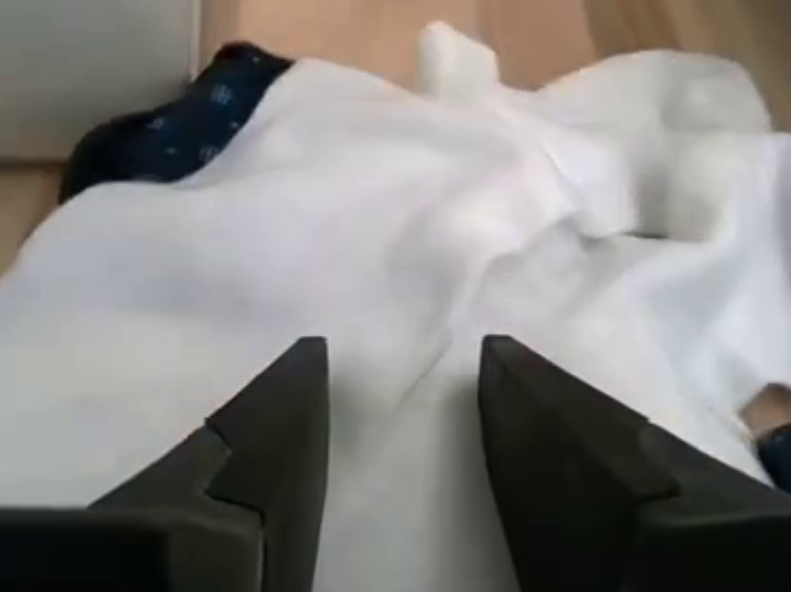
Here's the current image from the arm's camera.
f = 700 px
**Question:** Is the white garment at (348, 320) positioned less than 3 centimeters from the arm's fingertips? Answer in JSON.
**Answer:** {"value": true}

